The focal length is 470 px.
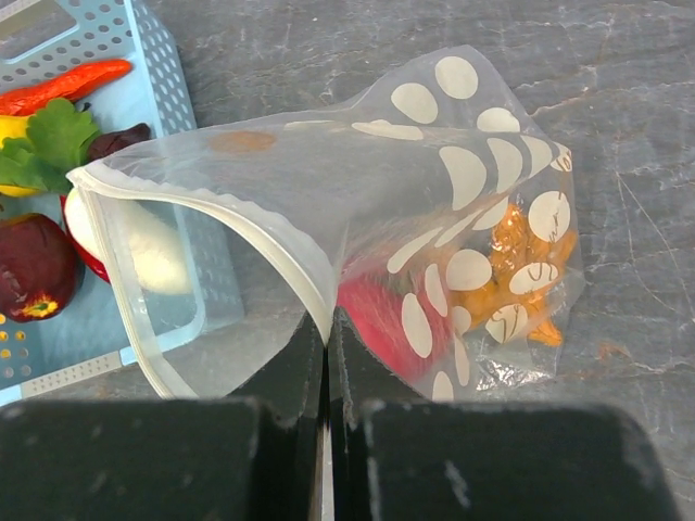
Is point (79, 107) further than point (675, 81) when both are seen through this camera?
Yes

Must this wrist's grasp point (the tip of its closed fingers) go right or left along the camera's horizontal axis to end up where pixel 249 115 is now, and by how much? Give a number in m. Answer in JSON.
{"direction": "left", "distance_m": 0.076}

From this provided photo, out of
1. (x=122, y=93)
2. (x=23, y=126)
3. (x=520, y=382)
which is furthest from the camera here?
(x=122, y=93)

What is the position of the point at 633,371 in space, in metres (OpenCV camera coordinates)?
(0.183, 0.072, 0.305)

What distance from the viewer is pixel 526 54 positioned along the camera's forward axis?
1.147 feet

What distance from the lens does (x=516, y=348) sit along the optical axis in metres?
0.32

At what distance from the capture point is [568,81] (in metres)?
0.34

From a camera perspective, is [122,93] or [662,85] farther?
[122,93]

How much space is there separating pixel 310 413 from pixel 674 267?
324mm

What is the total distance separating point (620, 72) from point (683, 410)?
0.754ft

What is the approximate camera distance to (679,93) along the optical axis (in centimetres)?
32.4

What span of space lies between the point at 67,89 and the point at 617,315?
0.47 meters

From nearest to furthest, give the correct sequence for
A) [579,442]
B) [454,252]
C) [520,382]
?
[579,442] → [454,252] → [520,382]

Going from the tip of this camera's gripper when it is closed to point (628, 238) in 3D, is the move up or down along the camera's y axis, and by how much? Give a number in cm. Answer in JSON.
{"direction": "up", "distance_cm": 3.2}

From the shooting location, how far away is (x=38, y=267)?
13.48 inches

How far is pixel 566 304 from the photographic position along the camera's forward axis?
316 millimetres

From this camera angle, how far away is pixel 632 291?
31.2 centimetres

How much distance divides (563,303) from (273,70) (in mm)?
290

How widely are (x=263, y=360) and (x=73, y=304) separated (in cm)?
18.1

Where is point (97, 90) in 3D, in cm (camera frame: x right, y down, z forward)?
(-23.1, -15.7, 42.4)

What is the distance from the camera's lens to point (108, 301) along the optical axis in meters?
0.39

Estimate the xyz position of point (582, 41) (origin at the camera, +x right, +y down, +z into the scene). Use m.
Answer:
(0.169, -0.158, 0.342)

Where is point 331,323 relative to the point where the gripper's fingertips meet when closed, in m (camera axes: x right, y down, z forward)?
(0.002, 0.000, -0.025)

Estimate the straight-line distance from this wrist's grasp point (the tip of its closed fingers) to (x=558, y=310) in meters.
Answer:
0.22

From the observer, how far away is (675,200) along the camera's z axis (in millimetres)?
315

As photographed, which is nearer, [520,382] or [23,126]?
[520,382]

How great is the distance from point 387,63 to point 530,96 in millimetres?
111
